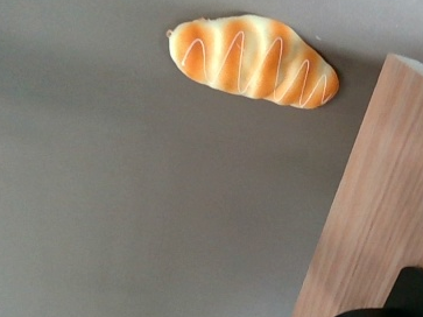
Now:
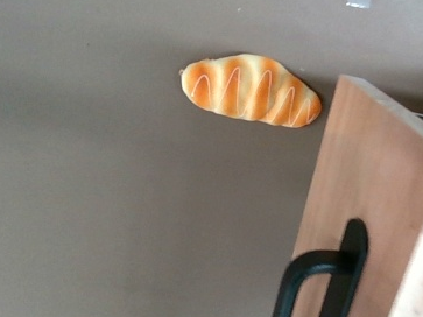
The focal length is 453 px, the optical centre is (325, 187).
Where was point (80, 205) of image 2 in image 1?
[42, 190]
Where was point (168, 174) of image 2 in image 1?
[150, 157]
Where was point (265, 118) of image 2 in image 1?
[271, 96]
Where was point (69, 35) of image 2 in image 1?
out of view
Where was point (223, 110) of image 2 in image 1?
[220, 84]
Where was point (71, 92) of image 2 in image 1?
[28, 51]
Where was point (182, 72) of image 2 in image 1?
[170, 34]
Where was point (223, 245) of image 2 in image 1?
[213, 239]
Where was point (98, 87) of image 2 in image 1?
[63, 47]
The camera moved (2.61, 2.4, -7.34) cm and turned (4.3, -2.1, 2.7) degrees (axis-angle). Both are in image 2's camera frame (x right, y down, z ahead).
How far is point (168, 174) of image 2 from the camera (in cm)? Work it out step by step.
Same point in image 1: (150, 157)
Lens distortion: small
Corrected for the turn = (150, 157) rotated by (-4.3, 2.1, -2.7) degrees = (169, 199)
Shift in y = 199 - 174 = 25 px
Pixels from centre = 199 - 187 = 12 px
Depth = (focal length × move down - pixels from centre × move ahead) / shift = (453 × 2.4 - 12 × (-7.34)) / 25 = (1087.2 - (-88.08)) / 25 = 1175.28 / 25 = 47.0 cm
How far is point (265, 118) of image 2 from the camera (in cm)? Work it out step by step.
Same point in image 1: (271, 96)
Lens distortion: small
Corrected for the turn = (271, 96) rotated by (-4.3, 2.1, -2.7) degrees = (285, 133)
Shift in x = 285 - 265 = 20 px
Pixels from centre = 285 - 325 = -40 px
Depth = (focal length × move right - pixels from centre × move ahead) / shift = (453 × 2.61 - (-40) × (-7.34)) / 20 = (1182.33 - 293.6) / 20 = 888.73 / 20 = 44.4 cm
